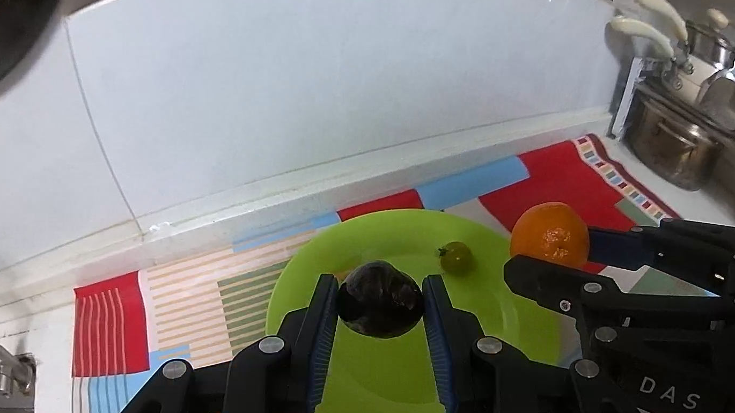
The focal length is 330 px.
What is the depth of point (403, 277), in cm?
11.0
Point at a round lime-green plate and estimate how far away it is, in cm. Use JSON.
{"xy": [384, 404], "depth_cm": 18.3}
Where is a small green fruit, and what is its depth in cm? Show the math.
Position in the image: (455, 255)
Endpoints: (440, 265), (471, 252)
Apparent size = √((471 − 440)² + (265 − 252)²) = 34 px
Real size ≈ 2.8 cm
Depth = focal length × real size / apparent size = 330 × 2.8 / 34 = 27.2 cm
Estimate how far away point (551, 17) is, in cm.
31.2
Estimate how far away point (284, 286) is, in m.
0.24
